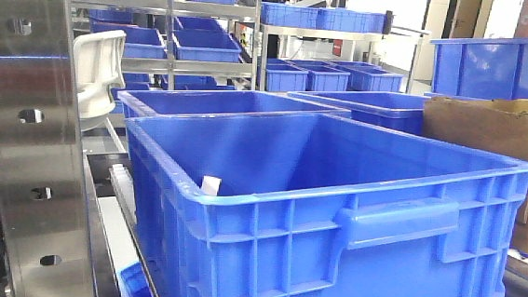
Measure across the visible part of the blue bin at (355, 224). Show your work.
True size ≈ 41.6 cm
Edge pixels: (140, 243), (515, 210)
Apparent size = √((515 - 140)² + (243 - 210)²) = 376 px
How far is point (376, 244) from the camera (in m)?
0.341
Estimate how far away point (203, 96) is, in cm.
101.7
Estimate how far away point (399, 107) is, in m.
1.059
